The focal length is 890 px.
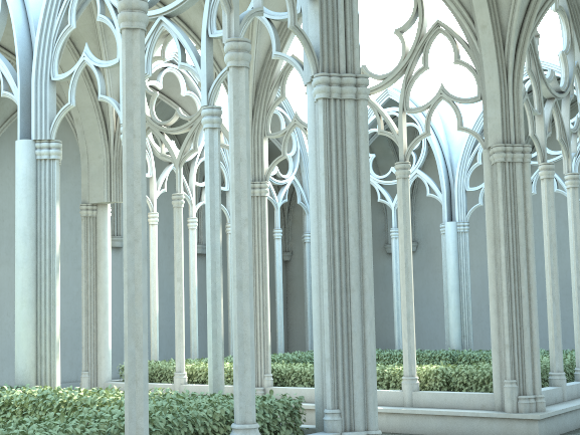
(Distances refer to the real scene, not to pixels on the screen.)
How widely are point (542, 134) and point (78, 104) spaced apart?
8.69 meters

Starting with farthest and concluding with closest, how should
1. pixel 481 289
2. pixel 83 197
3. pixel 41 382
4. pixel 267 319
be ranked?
pixel 481 289
pixel 83 197
pixel 267 319
pixel 41 382

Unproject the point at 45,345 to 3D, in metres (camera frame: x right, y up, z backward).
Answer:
(-3.11, -1.62, -11.18)

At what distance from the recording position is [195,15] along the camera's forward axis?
1522 cm

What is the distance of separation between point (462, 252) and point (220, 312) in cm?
1340

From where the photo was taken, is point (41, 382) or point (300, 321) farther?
point (300, 321)

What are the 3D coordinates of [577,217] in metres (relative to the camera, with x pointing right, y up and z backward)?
(4.81, -0.01, -15.16)

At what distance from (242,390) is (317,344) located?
5.42 feet

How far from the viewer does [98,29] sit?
16.2m

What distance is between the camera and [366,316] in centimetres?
864

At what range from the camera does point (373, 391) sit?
855cm

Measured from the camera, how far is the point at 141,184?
255 inches

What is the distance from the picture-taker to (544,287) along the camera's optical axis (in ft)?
82.7

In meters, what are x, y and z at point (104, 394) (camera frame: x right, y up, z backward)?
(-2.04, -1.94, -9.64)

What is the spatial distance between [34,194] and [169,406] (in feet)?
16.2

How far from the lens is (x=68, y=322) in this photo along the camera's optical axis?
22113mm

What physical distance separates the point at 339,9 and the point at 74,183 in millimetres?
15027

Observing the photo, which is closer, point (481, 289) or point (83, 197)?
point (83, 197)

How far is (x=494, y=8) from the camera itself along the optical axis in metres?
12.7

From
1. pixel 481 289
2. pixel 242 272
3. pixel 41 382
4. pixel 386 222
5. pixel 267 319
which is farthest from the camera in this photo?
pixel 386 222

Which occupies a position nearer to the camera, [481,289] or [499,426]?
[499,426]

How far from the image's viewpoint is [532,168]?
2572 centimetres

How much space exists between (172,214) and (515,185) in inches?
577
